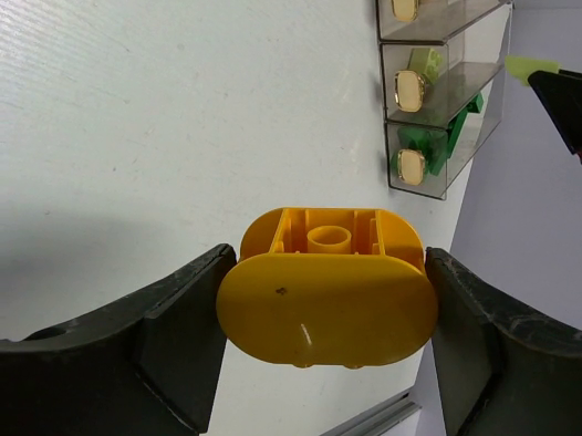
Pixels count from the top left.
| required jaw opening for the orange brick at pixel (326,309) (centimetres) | 5.7 |
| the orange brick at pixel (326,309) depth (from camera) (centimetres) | 11.7 |
